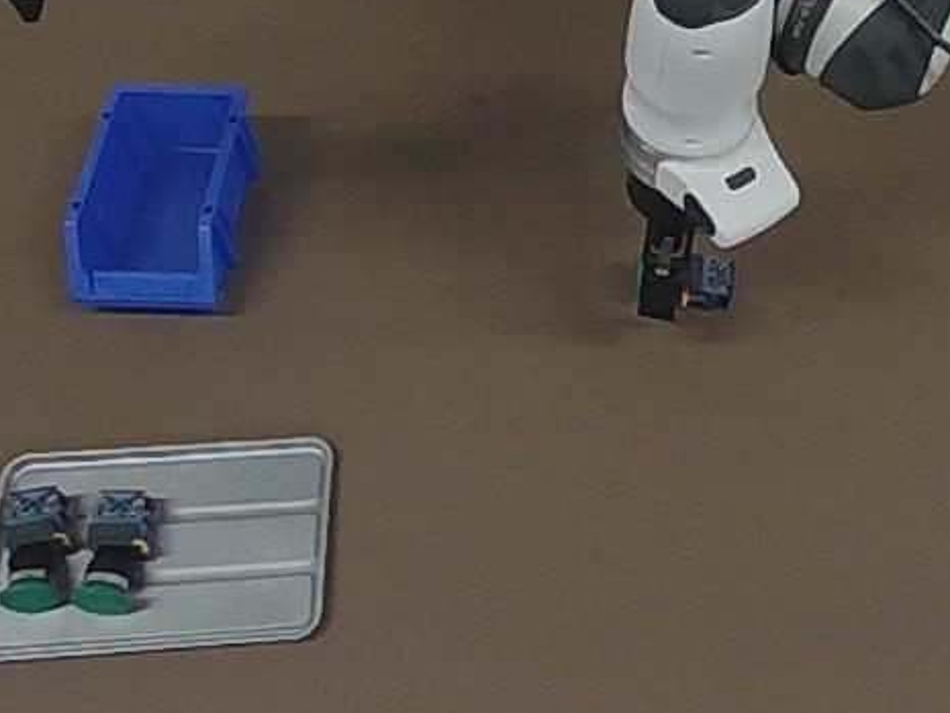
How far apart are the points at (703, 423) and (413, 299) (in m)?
0.253
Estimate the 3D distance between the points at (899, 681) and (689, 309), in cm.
31.3
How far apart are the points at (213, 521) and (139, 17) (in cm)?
51.4
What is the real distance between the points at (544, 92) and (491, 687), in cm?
51.5
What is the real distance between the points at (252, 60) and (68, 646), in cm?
52.4
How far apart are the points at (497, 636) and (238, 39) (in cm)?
60.7
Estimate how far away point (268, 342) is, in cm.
98.3
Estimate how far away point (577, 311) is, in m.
1.001
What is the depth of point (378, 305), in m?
1.002
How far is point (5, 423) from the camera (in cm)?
93.8
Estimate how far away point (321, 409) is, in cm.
95.0
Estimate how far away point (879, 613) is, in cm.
86.6
